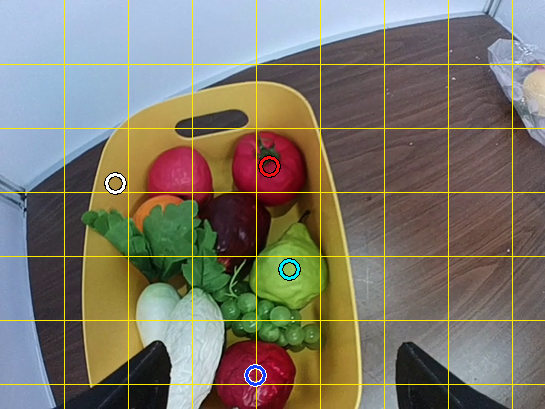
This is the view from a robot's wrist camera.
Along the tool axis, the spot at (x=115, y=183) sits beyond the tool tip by 18 cm.
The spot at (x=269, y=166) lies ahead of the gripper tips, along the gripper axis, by 21 cm.
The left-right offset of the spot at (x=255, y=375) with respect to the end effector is 2 cm left.
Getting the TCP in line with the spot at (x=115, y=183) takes 17 cm left and 1 cm up.
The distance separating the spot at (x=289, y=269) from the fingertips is 14 cm.
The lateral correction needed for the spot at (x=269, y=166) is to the left.
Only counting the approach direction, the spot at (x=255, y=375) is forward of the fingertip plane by 7 cm.
